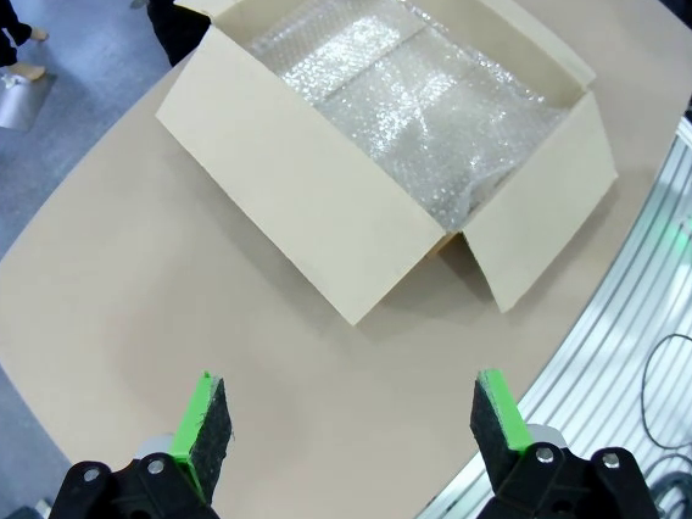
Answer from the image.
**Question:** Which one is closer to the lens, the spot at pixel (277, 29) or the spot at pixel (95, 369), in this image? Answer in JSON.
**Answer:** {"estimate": "spot at pixel (95, 369)"}

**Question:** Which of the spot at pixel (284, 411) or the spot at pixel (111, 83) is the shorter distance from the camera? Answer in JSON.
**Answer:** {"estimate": "spot at pixel (284, 411)"}

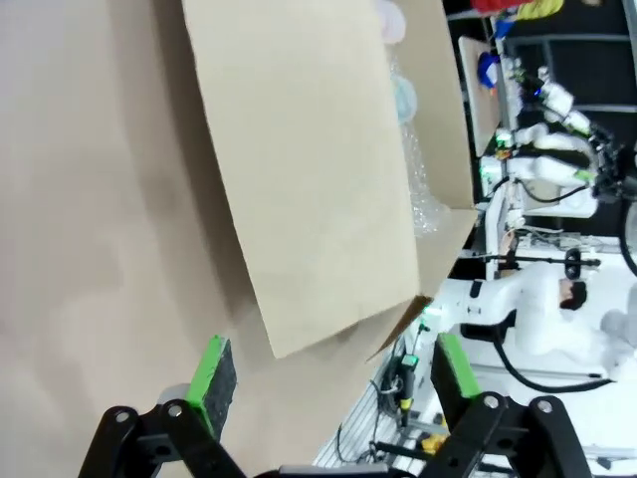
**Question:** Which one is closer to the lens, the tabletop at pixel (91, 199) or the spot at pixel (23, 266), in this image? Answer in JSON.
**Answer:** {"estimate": "spot at pixel (23, 266)"}

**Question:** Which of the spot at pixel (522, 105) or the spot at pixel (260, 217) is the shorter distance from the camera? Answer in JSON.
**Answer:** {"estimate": "spot at pixel (260, 217)"}

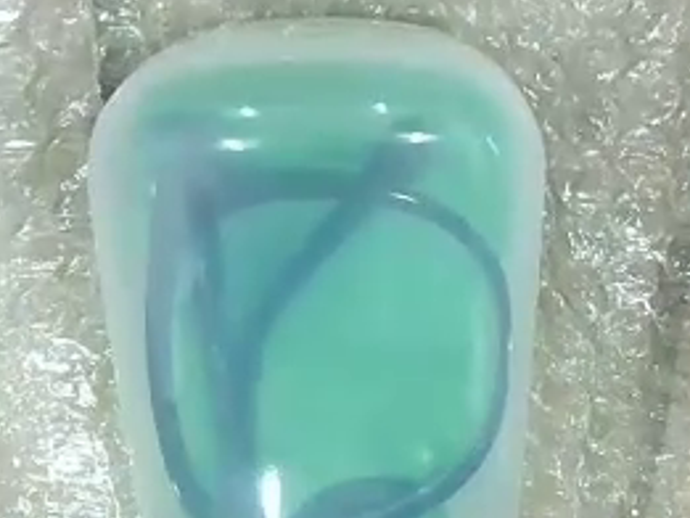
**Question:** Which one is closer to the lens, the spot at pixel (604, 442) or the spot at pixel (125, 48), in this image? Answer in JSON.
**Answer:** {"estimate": "spot at pixel (125, 48)"}

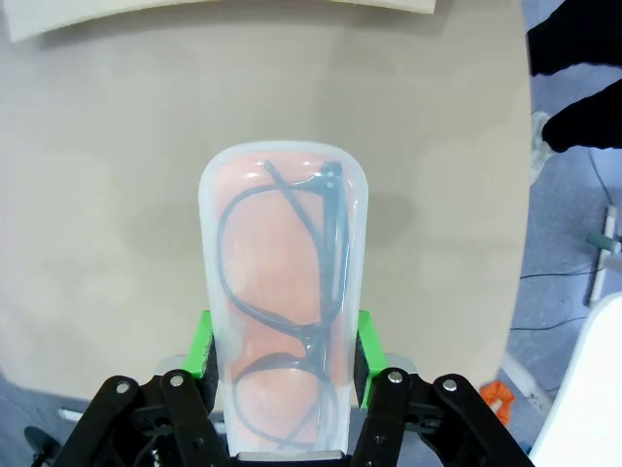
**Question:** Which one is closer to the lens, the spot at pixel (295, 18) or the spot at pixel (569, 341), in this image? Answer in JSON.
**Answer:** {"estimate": "spot at pixel (295, 18)"}

